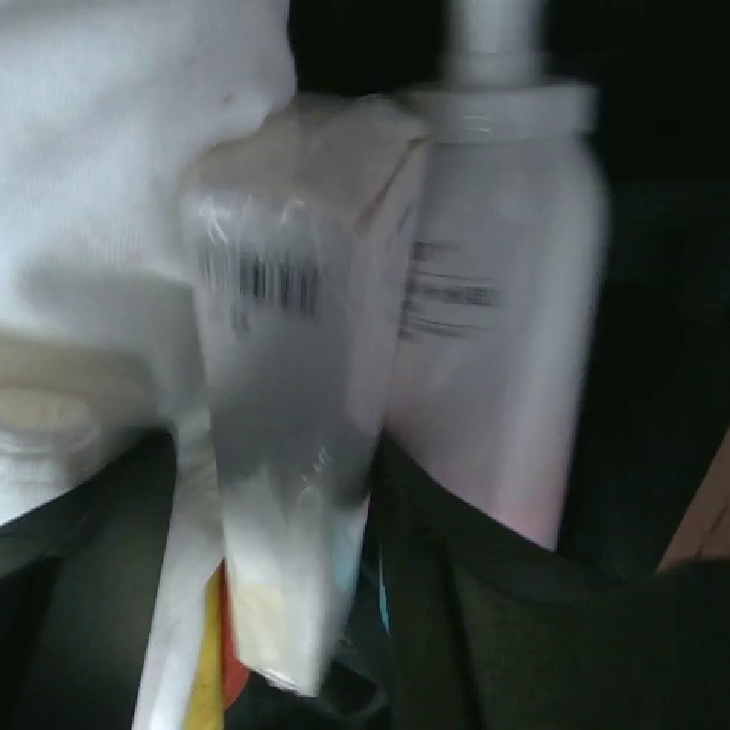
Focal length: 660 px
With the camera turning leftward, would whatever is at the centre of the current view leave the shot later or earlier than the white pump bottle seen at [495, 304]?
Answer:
later
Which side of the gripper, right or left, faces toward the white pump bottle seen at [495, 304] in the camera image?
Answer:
right
